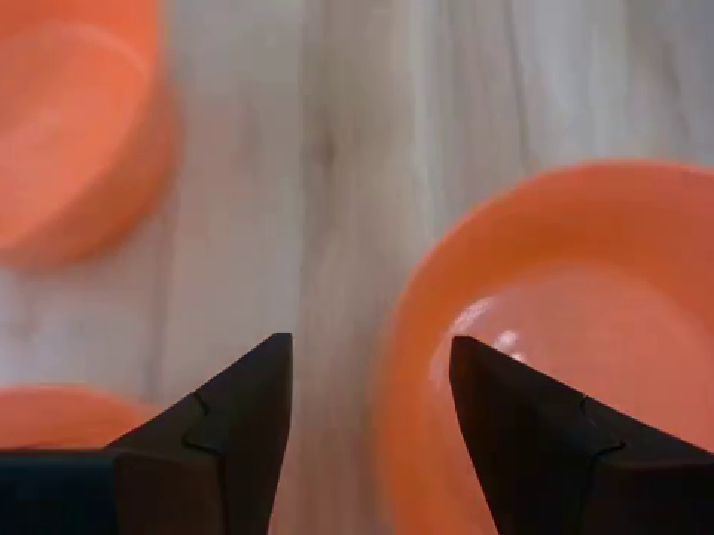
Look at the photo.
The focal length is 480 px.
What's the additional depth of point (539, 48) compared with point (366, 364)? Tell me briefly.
Close to 2.7 centimeters.
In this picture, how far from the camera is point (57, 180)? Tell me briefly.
Roughly 16.0 centimeters from the viewpoint.
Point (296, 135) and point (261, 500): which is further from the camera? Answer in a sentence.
Point (296, 135) is further away.
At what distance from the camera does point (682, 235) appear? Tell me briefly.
Somewhere near 13.5 centimeters.
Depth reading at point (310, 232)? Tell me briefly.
15.9 centimeters from the camera.
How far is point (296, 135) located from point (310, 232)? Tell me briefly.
roughly 3.6 centimeters
